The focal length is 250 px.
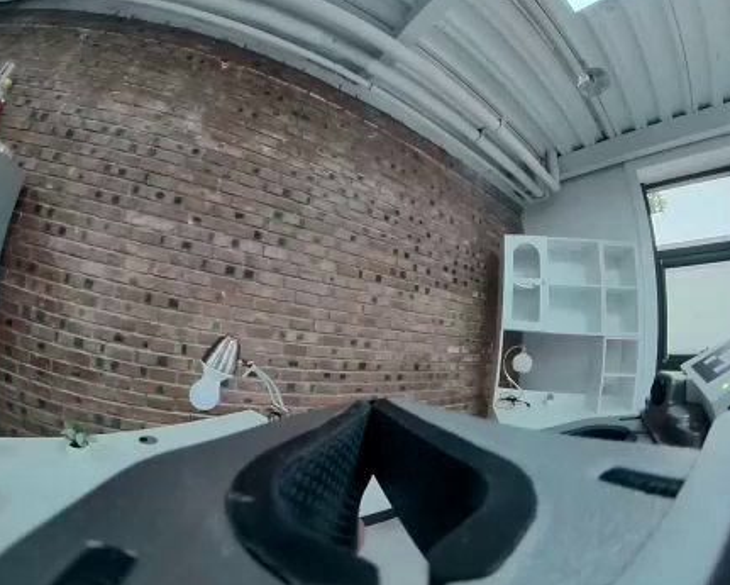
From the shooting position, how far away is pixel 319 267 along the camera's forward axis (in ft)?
4.070

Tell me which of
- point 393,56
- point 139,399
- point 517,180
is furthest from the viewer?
point 517,180

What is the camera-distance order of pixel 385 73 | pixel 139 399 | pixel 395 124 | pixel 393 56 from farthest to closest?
pixel 395 124 → pixel 385 73 → pixel 393 56 → pixel 139 399

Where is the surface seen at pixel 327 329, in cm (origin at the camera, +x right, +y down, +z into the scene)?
(-18.3, 18.5, 125.1)

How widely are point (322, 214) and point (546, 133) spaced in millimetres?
2112

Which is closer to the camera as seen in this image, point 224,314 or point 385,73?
point 224,314

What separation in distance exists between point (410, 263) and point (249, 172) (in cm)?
102.2

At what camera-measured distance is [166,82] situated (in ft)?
2.756

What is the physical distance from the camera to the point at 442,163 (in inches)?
68.94

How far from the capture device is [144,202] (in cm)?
84.4

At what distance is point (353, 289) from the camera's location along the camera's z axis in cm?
133.1

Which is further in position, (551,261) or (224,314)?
(551,261)

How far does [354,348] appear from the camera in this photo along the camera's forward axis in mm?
1320

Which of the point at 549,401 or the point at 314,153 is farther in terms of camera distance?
the point at 549,401

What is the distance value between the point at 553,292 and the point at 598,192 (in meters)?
1.142

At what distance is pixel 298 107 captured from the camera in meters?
1.202

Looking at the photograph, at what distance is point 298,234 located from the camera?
3.911ft

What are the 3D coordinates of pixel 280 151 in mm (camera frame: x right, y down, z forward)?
(-431, -708, 1150)

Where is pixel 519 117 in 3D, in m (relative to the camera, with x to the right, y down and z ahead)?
(1.272, -1.417, 1.641)

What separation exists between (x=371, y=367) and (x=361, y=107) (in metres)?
1.592

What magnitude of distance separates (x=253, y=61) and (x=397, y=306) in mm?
1654

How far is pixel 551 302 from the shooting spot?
1.652 metres

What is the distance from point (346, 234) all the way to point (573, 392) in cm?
215.0
